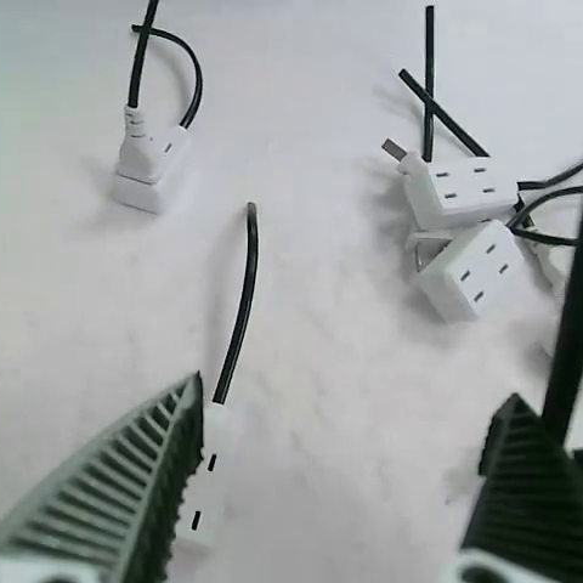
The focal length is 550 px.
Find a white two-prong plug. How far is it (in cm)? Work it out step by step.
Position in the image: (152, 170)
Endpoints: (147, 210), (159, 131)
Size in pixels = √((159 − 147)² + (210 − 131)²) = 80 px
Physical size ≈ 4.5 cm
Depth = focal length × physical size / size in pixels = 550 × 4.5 / 80 = 30.9 cm
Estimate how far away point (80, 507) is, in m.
0.087
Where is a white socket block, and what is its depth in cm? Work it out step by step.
Position in the image: (459, 193)
Endpoints: (406, 191), (516, 191)
Size in pixels = 516 − 406 = 110 px
Physical size ≈ 5.3 cm
Depth = focal length × physical size / size in pixels = 550 × 5.3 / 110 = 26.5 cm
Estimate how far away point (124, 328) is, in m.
0.265
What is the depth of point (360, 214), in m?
0.298
